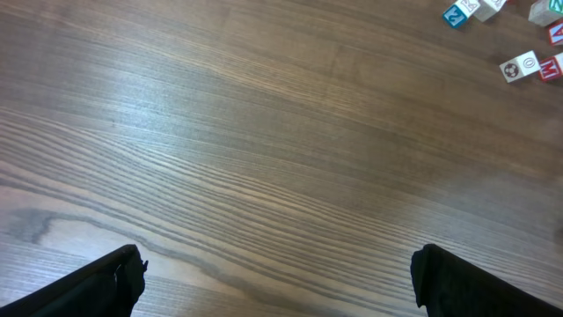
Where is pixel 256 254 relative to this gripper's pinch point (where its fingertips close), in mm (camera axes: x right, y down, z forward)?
(-33, 90, 278)

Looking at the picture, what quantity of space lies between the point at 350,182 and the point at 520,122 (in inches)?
11.23

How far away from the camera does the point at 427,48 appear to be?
0.429 m

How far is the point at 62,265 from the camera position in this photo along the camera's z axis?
35.0 centimetres

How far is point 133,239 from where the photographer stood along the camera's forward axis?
14.18 inches

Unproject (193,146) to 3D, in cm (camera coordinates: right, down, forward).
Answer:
(-11.9, -1.7, 37.9)

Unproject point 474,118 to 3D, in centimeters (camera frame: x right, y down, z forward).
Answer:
(28.8, -6.2, 42.4)

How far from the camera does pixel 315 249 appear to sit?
381 millimetres

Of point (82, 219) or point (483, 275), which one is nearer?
point (483, 275)

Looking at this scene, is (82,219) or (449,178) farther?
(449,178)

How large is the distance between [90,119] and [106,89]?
4.5 cm

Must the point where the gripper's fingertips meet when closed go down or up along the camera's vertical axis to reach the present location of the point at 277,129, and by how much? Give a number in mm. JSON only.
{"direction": "up", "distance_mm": 76}

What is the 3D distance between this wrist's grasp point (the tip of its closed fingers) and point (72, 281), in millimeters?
57

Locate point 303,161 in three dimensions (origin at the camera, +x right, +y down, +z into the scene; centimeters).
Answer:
(2.9, 0.3, 39.2)

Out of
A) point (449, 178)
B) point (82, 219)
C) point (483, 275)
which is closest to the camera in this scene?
point (483, 275)

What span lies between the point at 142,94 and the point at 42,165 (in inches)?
6.01

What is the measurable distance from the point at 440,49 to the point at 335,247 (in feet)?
1.100

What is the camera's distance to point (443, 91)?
1.392ft

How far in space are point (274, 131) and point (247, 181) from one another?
0.252 ft

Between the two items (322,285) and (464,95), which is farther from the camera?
(464,95)

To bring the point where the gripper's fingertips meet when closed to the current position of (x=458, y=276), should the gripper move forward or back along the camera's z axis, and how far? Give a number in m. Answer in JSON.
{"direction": "back", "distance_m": 0.019}

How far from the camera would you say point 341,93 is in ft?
1.339

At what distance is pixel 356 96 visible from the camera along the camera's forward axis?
410mm

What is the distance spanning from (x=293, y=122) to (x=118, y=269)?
13.01 inches

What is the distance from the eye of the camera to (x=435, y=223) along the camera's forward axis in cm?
40.1

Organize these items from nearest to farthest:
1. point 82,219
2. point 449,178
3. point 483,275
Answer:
1. point 483,275
2. point 82,219
3. point 449,178

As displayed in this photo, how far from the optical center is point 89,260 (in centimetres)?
35.3
